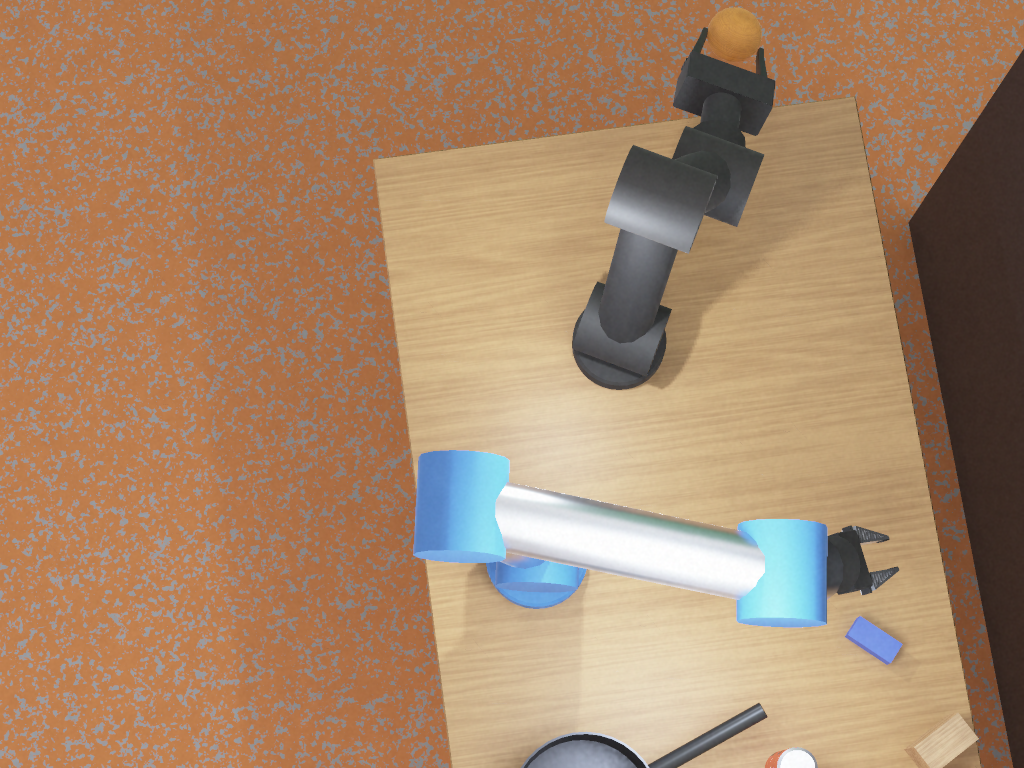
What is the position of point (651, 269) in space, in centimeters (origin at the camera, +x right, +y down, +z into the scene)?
(17.6, -14.5, 244.5)

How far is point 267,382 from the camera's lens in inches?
138.83

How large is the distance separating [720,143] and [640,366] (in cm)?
33.2

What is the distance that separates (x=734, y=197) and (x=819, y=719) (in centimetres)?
73.1

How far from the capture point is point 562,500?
90.15 inches

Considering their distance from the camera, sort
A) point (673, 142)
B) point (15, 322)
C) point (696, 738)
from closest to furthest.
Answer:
point (696, 738) → point (673, 142) → point (15, 322)

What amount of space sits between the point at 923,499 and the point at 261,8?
1680 mm

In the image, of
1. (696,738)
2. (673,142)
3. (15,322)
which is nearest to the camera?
(696,738)

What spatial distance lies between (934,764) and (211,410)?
1.523 metres

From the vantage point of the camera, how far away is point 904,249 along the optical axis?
3585mm

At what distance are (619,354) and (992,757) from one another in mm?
1223

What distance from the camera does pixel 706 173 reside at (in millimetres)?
2341

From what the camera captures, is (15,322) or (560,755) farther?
(15,322)

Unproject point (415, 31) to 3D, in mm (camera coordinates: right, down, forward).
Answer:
(-183, -670, 3679)

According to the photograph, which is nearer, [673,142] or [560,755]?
[560,755]

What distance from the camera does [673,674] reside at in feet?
8.754

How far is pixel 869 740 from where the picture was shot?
264.9 cm

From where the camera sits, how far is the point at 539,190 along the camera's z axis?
2824mm

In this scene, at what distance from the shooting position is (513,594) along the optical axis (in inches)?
104.62

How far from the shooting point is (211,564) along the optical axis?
3.452m

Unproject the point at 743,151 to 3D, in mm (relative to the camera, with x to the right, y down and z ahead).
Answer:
(301, -302, 2514)

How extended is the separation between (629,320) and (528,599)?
0.411 metres
